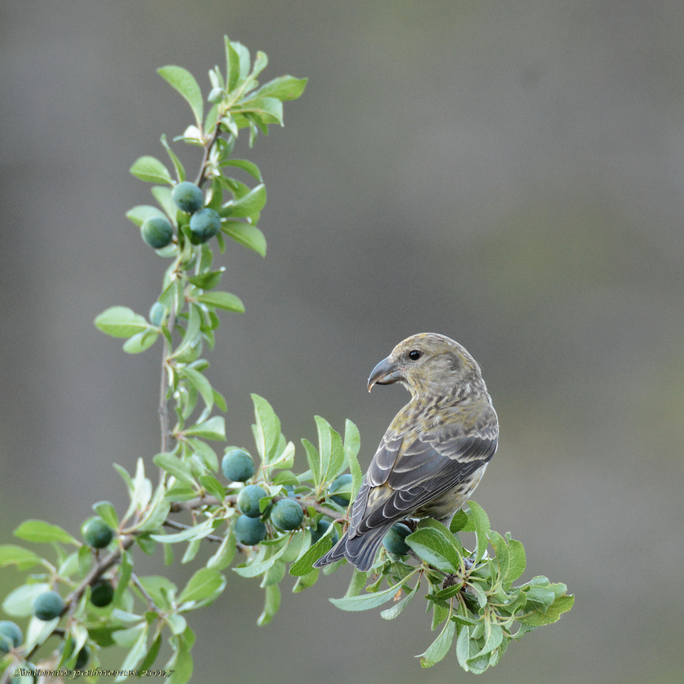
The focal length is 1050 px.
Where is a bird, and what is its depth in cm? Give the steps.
Position in the image: (422, 445)
Opposite edges: (366, 570), (463, 347)
Apparent size = √((463 − 366)² + (570 − 347)²) = 243 px
Actual size ≈ 14.8 cm
Depth = focal length × actual size / apparent size = 1050 × 14.8 / 243 = 64.0 cm
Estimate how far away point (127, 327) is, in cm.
56.7
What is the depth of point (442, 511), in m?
0.636
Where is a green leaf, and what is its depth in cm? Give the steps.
Position in the image: (366, 599)
Opposite edges: (333, 605), (403, 584)
Apparent size = √((403 − 333)² + (605 − 584)²) = 73 px
Actual size ≈ 3.3 cm
Depth = focal length × actual size / apparent size = 1050 × 3.3 / 73 = 47.5 cm
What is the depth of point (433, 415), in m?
0.659
